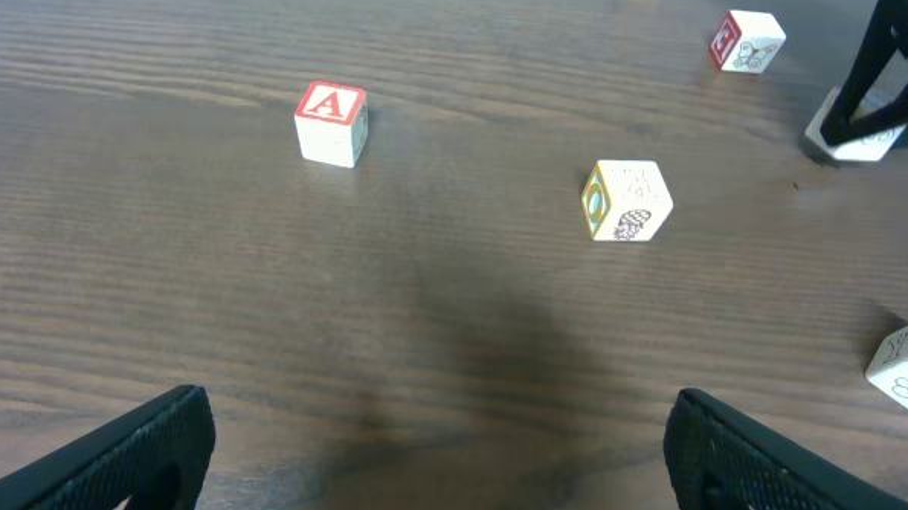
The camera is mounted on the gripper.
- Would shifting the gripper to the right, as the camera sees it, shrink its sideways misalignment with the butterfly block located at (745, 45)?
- yes
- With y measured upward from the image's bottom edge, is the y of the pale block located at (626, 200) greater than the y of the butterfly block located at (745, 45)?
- no
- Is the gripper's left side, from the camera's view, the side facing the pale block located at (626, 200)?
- no
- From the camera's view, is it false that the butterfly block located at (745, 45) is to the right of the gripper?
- no
